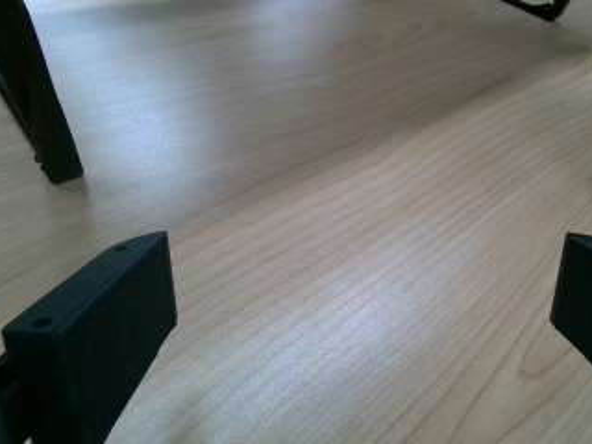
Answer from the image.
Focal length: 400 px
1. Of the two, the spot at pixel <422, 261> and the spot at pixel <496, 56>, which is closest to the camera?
Closer: the spot at pixel <422, 261>
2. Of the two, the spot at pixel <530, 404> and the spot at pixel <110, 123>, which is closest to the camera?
Closer: the spot at pixel <530, 404>
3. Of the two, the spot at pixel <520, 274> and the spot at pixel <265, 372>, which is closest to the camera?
Closer: the spot at pixel <265, 372>
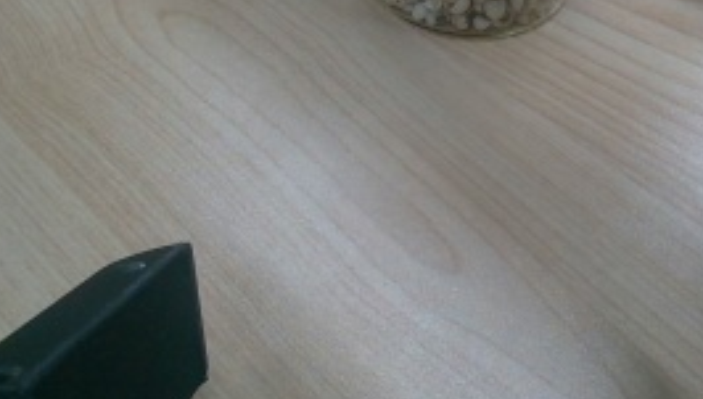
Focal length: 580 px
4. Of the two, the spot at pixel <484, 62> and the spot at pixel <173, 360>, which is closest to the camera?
Closer: the spot at pixel <173, 360>
